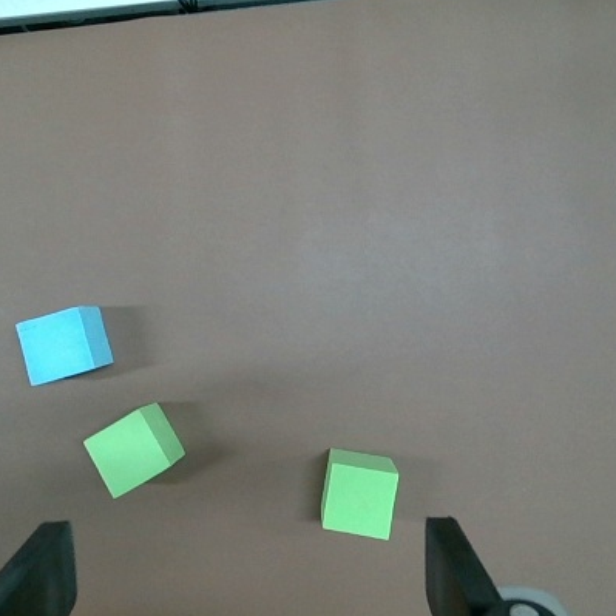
I'm about to grab the light blue block at (65, 345). How wide is it?

76 mm.

Teleop here, how wide is the green block at (138, 446) so I can set the jaws?

75 mm.

What's the camera's distance to the light blue block at (65, 345)?

532 mm.

How far does the green block at (138, 446) lie from the point of view of this shot?

528 mm.

